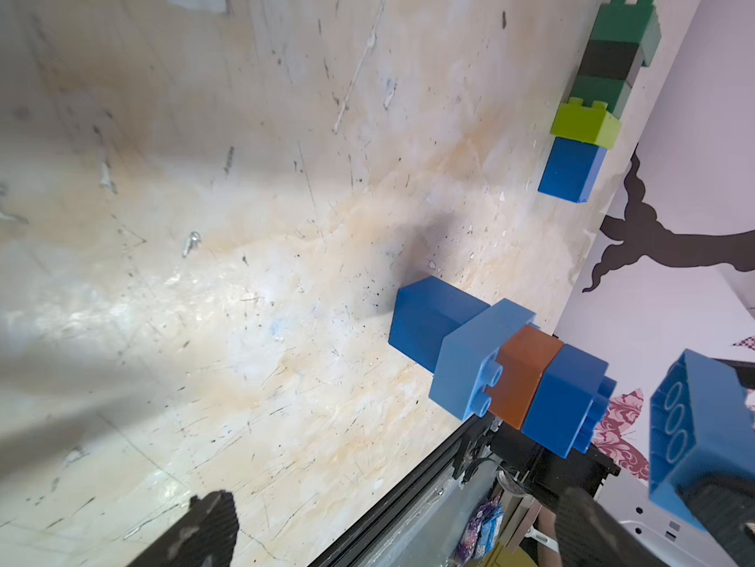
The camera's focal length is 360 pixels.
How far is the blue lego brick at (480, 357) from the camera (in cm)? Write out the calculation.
Physical span ≈ 2.6 cm
Edges: (444, 339), (501, 368)
Span in the image = √((501 - 444)² + (368 - 339)²) = 64 px
Depth = focal length × physical span / span in the image = 360 × 2.6 / 64 = 14.6 cm
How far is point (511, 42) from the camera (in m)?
0.17
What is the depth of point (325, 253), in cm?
13.2
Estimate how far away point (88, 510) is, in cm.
10.1
